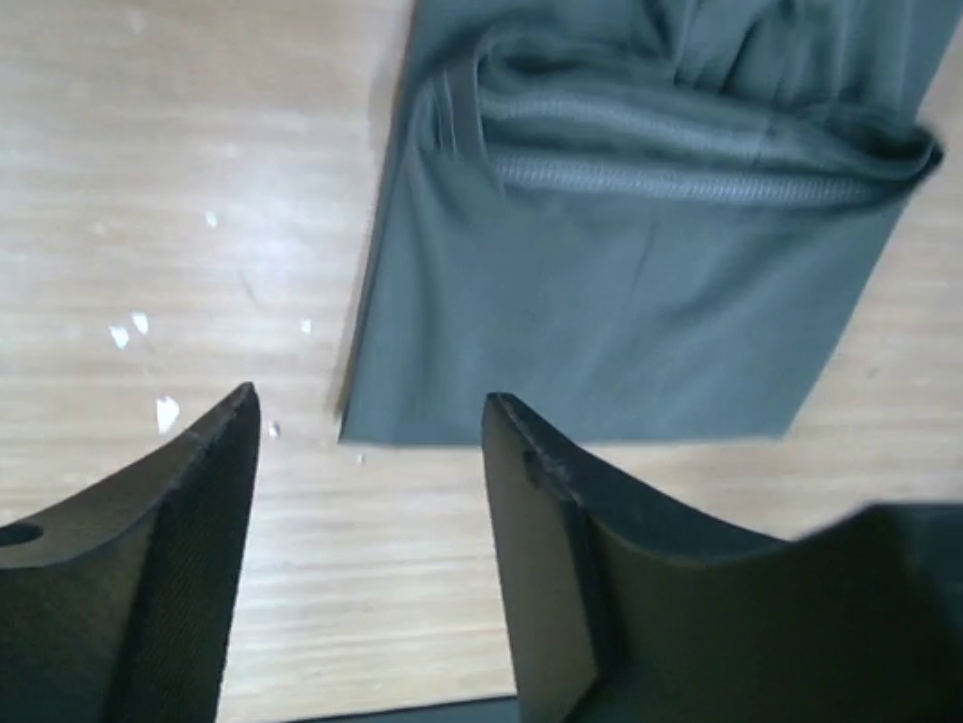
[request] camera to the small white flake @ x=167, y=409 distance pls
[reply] The small white flake @ x=167, y=409 sits about 30.1 centimeters away.
